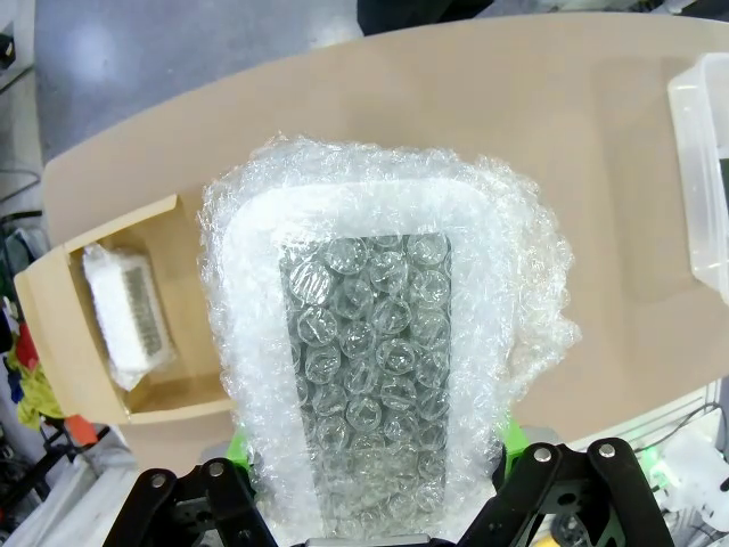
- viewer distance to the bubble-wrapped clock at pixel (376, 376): 4 in
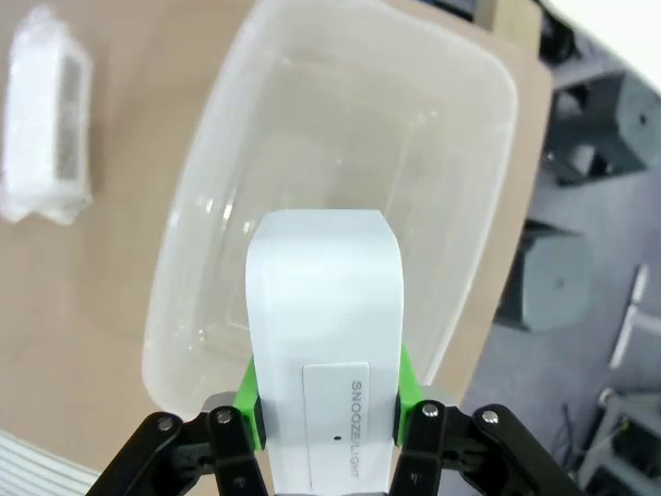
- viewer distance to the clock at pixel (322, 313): 5 in
